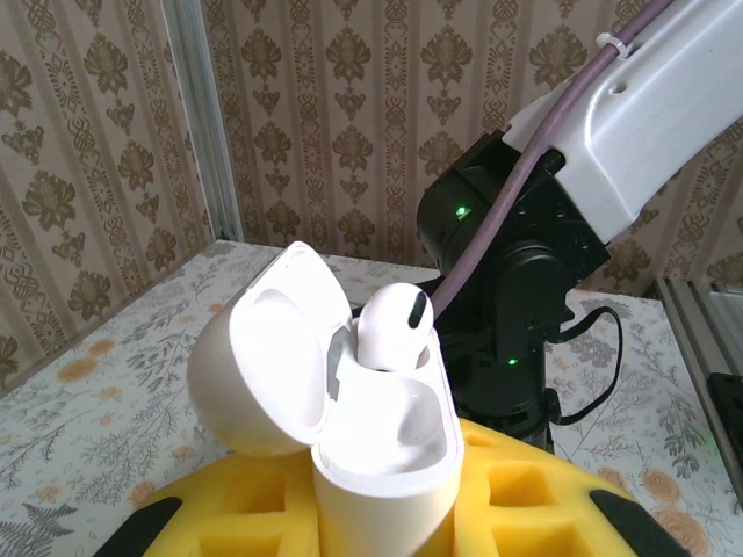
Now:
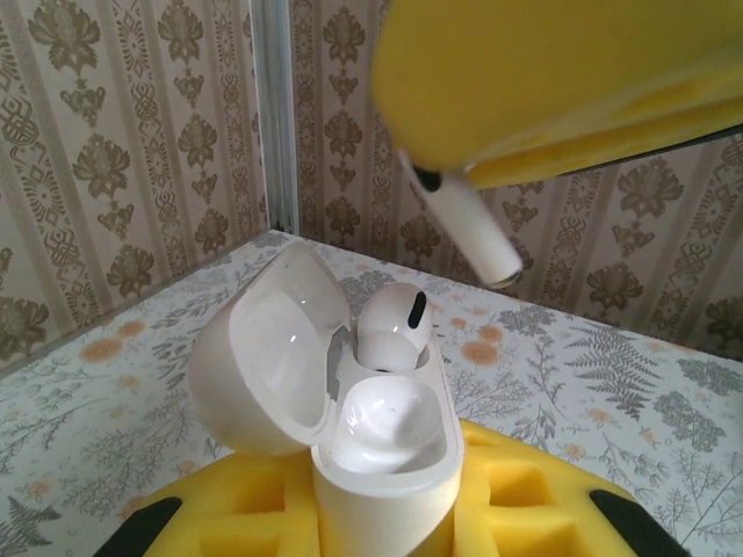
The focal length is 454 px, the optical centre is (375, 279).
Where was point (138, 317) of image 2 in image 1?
[106, 336]
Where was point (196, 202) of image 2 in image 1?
[143, 223]
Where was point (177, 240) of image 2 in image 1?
[129, 261]
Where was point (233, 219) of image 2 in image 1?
[180, 235]
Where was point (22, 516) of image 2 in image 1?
[41, 516]
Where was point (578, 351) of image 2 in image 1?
hidden
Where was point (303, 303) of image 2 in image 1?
moved
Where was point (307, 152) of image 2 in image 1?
[241, 164]
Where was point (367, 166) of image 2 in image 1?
[299, 170]
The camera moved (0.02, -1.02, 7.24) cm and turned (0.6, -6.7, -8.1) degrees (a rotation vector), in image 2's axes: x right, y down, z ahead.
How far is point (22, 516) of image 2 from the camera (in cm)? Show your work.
In image 1: (41, 516)
Lens distortion: small
Without the rotation = (41, 516) rotated by (-0.6, 6.7, 8.1) degrees = (88, 461)
Shift in x = 88 − 22 = 66 px
Pixels from centre = 88 − 375 = -287 px
Depth = (focal length × move right − pixels from centre × move ahead) ÷ shift = (454 × 0.02 − (-287) × 7.24) ÷ 66 = (9.08 − (-2077.88)) ÷ 66 = 2086.96 ÷ 66 = 31.6 cm
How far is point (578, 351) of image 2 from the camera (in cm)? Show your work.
In image 1: hidden, so can't triangulate
Depth by eye ≈ 51.1 cm
